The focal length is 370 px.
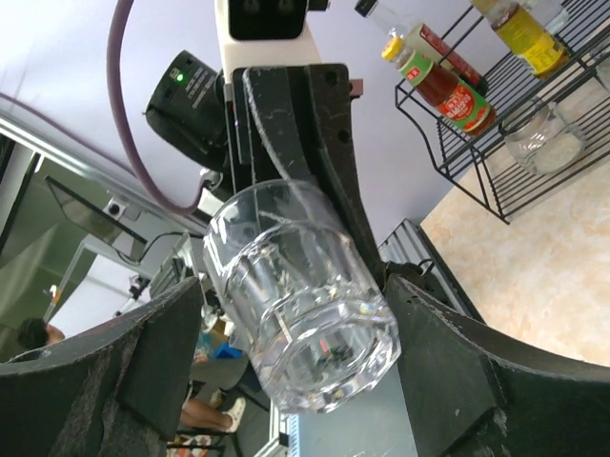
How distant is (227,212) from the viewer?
14.9cm

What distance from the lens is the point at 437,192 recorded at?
2.856 feet

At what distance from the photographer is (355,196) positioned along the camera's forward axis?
6.71 inches

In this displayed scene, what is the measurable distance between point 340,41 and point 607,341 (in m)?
0.63

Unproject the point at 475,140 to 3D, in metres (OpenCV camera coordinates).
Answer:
(0.257, -0.138, 0.560)

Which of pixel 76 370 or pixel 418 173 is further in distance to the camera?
pixel 418 173

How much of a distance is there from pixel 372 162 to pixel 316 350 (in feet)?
2.48

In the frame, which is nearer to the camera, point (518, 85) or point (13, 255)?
point (518, 85)

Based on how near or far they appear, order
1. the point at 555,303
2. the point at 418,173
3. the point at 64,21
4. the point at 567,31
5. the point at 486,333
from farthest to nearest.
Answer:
the point at 418,173, the point at 64,21, the point at 567,31, the point at 555,303, the point at 486,333

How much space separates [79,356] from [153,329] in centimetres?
2.6

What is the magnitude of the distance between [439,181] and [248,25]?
0.74m

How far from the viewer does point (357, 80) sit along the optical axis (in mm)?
212

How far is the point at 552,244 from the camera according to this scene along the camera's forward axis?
53.0cm

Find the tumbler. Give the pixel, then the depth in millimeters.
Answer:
[294,295], 117 millimeters

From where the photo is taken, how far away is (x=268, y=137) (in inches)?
6.97

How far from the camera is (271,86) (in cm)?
18.3

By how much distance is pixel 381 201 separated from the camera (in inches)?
34.57

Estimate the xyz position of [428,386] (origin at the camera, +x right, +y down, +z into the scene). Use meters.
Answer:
(0.033, 0.042, 0.100)
